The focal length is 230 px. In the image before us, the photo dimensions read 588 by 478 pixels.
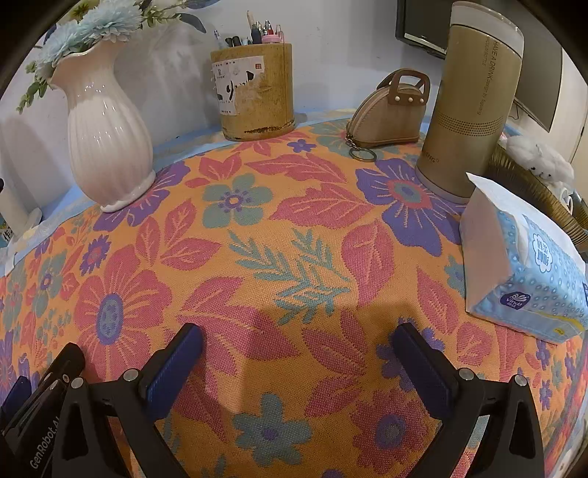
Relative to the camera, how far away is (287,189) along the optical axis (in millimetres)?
179

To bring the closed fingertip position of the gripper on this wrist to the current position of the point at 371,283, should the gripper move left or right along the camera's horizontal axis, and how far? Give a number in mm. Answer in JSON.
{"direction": "right", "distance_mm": 43}

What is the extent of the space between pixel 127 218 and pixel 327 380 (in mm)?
210

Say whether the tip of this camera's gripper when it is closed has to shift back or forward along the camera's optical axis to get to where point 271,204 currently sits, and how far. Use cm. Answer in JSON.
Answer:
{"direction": "forward", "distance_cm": 3.9}

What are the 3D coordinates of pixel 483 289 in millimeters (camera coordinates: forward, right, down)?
(99, 110, 18)

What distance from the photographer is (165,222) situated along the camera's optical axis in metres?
0.159

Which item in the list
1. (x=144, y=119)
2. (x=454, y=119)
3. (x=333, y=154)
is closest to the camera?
(x=454, y=119)

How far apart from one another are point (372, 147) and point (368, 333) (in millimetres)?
211

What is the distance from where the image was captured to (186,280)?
0.423 ft

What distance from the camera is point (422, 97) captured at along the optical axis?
183 millimetres

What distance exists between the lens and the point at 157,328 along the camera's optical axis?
0.109 metres

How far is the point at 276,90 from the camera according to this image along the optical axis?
20.0 cm

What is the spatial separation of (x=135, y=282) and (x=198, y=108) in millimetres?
295

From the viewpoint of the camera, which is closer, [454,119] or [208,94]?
[454,119]

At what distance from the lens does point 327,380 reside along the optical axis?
9.7 cm

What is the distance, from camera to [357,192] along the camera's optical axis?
177 millimetres

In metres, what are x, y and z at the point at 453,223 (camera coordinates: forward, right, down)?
(0.158, 0.134, -0.031)

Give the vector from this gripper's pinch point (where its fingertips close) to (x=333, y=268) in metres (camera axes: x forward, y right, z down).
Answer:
(0.005, 0.021, -0.031)

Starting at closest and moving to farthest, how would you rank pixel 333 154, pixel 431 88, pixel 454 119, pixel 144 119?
pixel 454 119 → pixel 333 154 → pixel 144 119 → pixel 431 88

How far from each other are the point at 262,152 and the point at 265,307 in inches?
6.64

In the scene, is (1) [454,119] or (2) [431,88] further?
(2) [431,88]

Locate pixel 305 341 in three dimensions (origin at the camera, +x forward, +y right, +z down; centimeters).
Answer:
(10.9, 0.4, 4.1)

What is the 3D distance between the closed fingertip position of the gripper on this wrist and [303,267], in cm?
3.2

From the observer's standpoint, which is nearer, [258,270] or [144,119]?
[258,270]

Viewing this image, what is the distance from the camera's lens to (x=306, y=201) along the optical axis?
0.557 feet

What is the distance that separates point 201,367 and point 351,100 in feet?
1.483

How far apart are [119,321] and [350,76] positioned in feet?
1.515
